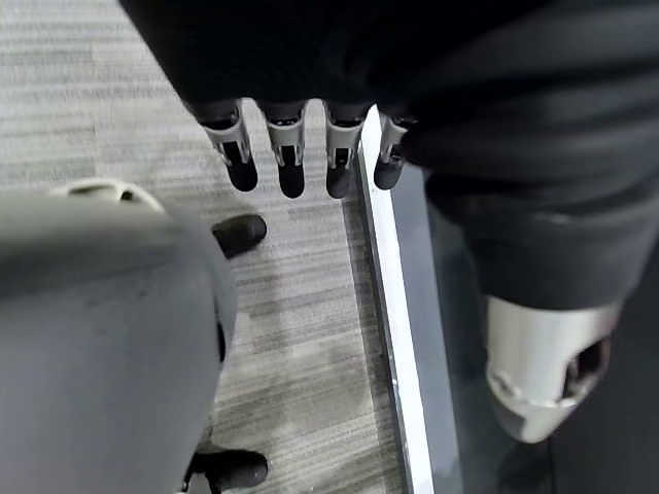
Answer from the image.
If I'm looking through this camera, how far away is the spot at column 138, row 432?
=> 120 mm.
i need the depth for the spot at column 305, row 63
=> 66 mm.
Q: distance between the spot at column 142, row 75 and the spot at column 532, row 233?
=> 668 mm.
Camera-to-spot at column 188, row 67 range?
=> 73 mm.
